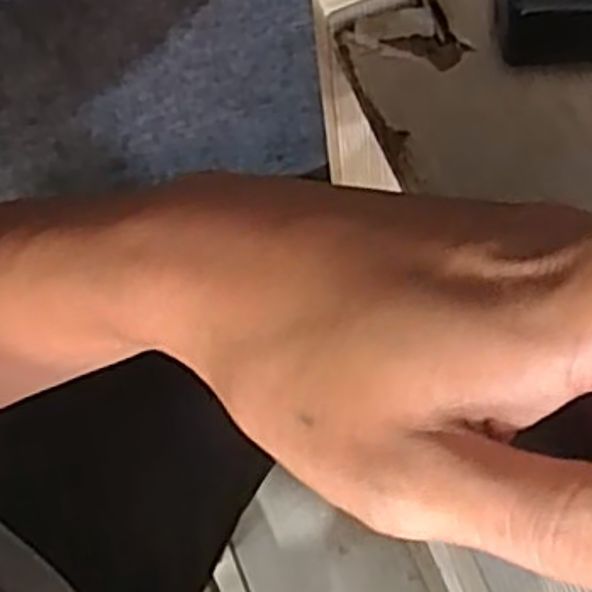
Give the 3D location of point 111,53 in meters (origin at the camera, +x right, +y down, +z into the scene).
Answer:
(-0.117, -0.156, 0.621)

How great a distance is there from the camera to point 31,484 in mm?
612

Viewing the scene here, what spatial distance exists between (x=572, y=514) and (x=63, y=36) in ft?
1.66

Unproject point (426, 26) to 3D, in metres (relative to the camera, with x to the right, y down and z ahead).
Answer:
(0.046, -0.094, 0.327)

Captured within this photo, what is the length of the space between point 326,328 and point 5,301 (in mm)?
112

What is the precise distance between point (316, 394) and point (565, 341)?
0.05 meters

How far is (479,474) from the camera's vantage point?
7.02 inches

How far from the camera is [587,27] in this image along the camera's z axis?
0.965 ft

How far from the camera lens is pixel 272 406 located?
0.20 m

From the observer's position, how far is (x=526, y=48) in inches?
11.86

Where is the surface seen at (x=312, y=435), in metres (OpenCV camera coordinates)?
(0.004, 0.029, 0.198)

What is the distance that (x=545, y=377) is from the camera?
17.5 cm

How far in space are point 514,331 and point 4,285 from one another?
0.15m

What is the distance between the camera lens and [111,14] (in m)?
0.59

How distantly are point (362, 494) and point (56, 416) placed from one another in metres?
0.46

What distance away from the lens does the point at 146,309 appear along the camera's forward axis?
0.750 ft

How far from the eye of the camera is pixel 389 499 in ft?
0.61

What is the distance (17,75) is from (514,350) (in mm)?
502
